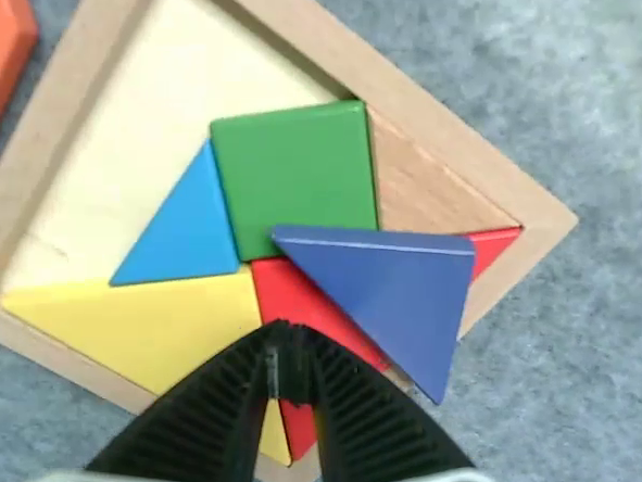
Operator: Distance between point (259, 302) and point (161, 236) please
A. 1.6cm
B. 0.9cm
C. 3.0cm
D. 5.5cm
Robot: C
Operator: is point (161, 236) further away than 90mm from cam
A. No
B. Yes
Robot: B
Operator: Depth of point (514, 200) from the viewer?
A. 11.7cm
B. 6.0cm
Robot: A
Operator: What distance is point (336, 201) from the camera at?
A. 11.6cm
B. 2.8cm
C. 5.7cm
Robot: A
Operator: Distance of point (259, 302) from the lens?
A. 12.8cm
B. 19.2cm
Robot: A
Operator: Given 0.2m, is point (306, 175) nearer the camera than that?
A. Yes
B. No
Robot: A
